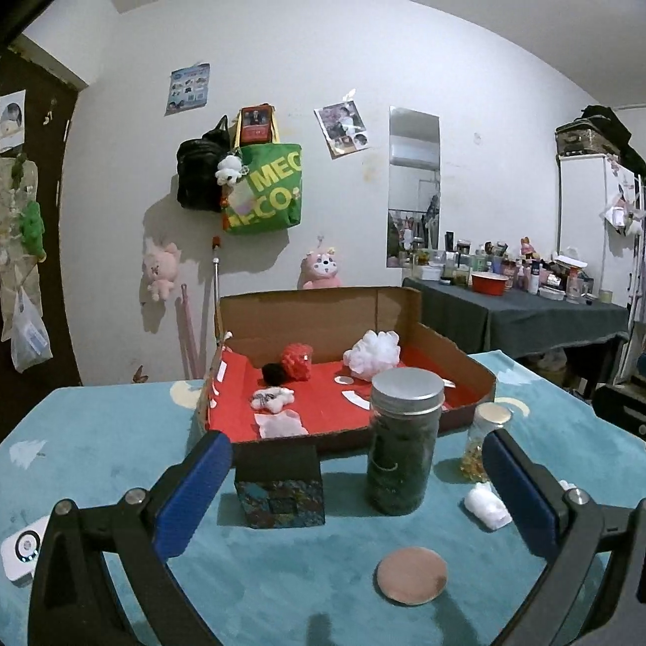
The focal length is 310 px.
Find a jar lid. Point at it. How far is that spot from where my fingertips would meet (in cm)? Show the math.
Where the fingertips would meet: pixel (355, 424), depth: about 13.1 cm
Jar lid: pixel (400, 391), depth: about 21.7 cm
Ahead = object depth - fingertip depth = 21.7 - 13.1 = 8.6 cm
Right of the fingertips: about 3.3 cm
Down from the fingertips: about -0.1 cm
Distance = sqrt(ahead^2 + right^2 + down^2) = sqrt(8.6^2 + 3.3^2 + (-0.1)^2) = 9.2 cm
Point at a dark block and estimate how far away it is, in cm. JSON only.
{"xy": [279, 476], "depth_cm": 20.9}
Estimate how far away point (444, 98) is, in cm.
123.5
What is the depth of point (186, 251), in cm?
119.6
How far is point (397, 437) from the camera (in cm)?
21.9
